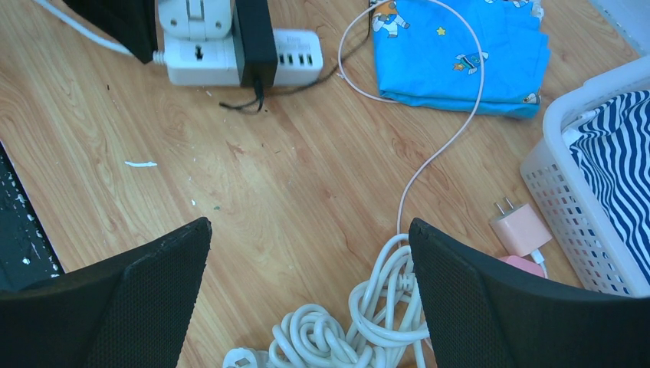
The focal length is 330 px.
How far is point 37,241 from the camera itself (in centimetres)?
32.4

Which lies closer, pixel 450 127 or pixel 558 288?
pixel 558 288

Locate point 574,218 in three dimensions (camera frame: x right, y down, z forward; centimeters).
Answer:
(23.1, 3.3, 29.9)

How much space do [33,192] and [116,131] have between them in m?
0.10

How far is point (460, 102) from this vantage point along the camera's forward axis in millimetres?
370

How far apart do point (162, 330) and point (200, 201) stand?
0.25 meters

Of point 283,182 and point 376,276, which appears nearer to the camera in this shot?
point 376,276

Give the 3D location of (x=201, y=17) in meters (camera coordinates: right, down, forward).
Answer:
(-0.114, -0.156, 0.310)

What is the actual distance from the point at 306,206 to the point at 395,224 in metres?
0.10

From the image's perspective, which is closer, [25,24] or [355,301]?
[355,301]

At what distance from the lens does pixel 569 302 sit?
0.175ft

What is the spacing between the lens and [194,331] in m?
0.31

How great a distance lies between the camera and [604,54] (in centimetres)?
42.0

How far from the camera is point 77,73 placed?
1.212 ft

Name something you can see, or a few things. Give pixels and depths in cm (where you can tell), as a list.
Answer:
- white lattice basket (567,206)
- folded blue printed cloth (461,54): 38.3 cm
- pink wall charger (520,229): 33.1 cm
- coiled white cable (359,321)

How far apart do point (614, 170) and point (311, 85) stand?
33.0cm

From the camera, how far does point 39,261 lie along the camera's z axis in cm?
32.0

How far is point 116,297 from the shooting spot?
8.1cm
